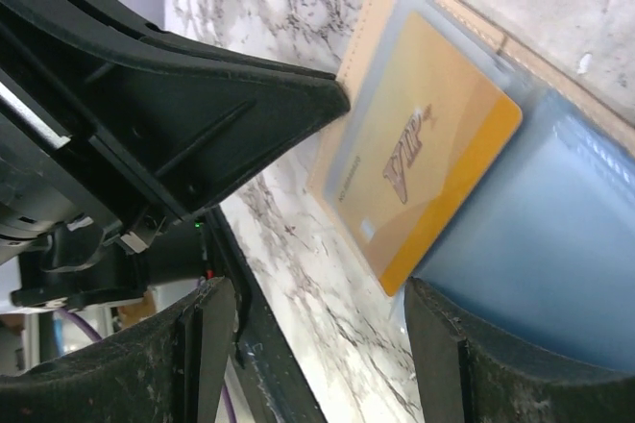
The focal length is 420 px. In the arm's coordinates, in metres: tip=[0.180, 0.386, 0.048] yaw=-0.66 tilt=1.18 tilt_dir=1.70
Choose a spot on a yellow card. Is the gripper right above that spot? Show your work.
Yellow card: pixel (442, 119)
Going straight down, the gripper lands at: (387, 274)
Offset right in the image ≈ 0.030 m
Offset up in the image ≈ 0.056 m
Image right, in the arm's axes = (cos(yaw), sin(yaw)) = (cos(-0.66), sin(-0.66)) = (0.790, -0.613)
Image up, in the arm's axes = (-sin(yaw), cos(yaw)) = (0.613, 0.790)
Move = offset right * image right + offset up * image up = 0.030 * (0.790, -0.613) + 0.056 * (0.613, 0.790) = (0.058, 0.026) m
New position = tip + move = (0.180, 0.386) + (0.058, 0.026) = (0.238, 0.412) m
Distance to move = sqrt(0.058^2 + 0.026^2) = 0.064 m
Lined up (within 0.02 m)? 0.064 >= 0.02, so no
